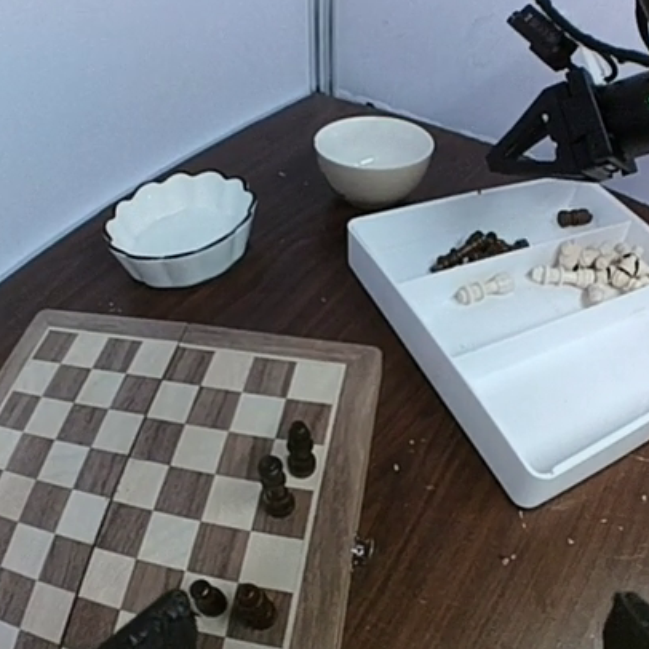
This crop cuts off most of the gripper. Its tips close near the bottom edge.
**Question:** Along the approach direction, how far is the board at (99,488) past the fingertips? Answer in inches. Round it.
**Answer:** 6in

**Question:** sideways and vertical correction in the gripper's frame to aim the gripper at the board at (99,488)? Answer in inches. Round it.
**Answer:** 7in to the left; 4in down

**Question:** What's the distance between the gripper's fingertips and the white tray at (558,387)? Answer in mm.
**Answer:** 311mm

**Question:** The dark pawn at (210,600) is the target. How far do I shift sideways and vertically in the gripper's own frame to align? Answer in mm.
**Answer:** 93mm to the left; 120mm down

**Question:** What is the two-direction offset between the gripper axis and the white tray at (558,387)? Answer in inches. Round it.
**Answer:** 5in to the right; 4in down

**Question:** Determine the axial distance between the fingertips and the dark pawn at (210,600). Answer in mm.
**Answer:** 97mm

